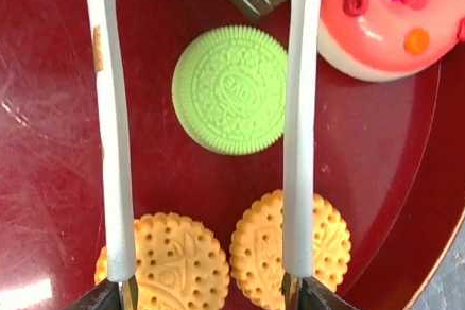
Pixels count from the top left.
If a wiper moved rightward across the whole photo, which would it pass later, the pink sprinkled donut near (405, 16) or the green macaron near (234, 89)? the pink sprinkled donut
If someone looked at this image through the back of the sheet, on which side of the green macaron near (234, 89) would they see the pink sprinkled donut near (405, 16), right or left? left
